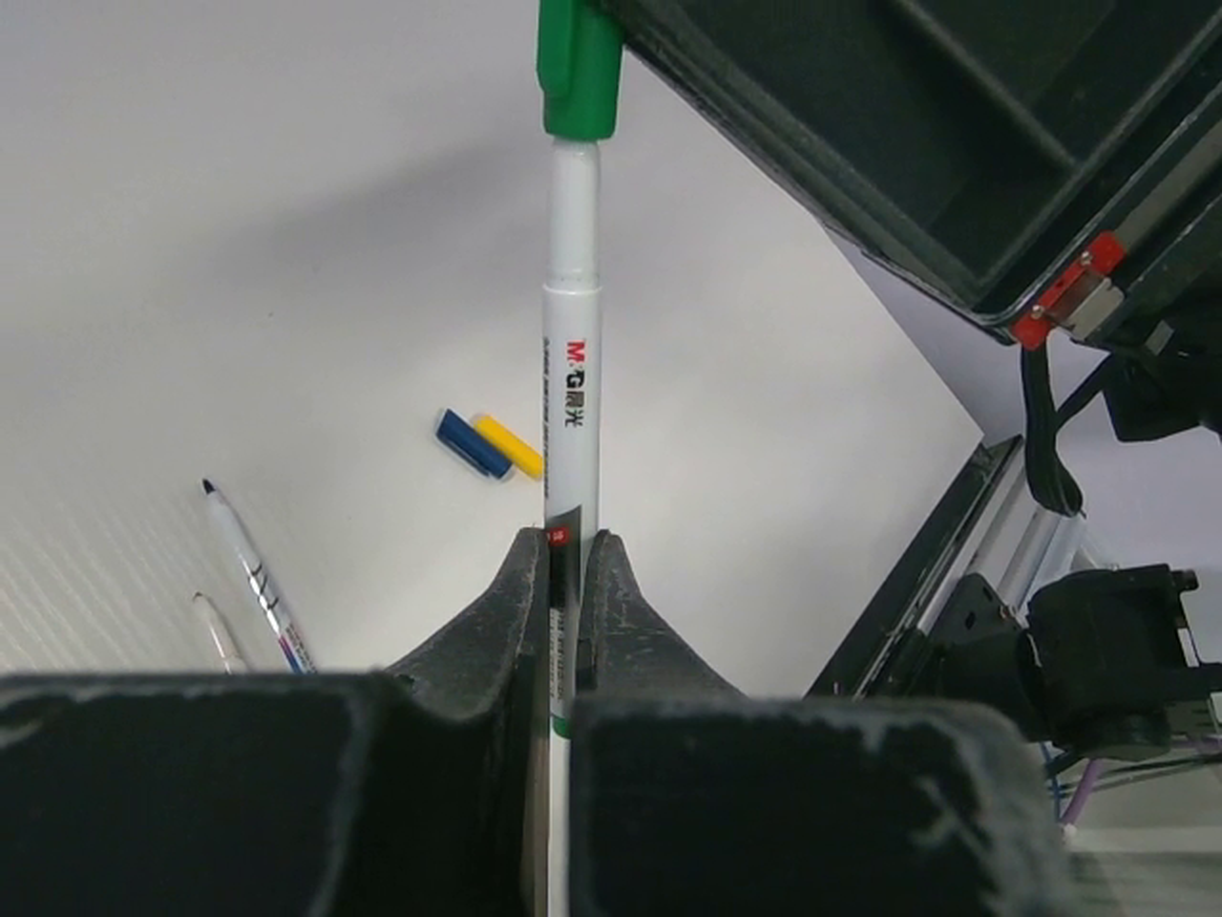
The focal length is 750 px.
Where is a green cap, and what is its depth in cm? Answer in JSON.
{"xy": [579, 37], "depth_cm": 10.3}
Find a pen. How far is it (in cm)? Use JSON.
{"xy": [264, 593], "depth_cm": 29.3}
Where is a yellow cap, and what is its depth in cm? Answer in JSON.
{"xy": [516, 449], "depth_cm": 37.6}
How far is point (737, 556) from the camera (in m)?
0.433
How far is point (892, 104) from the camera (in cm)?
10.8
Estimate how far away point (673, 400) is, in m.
0.459
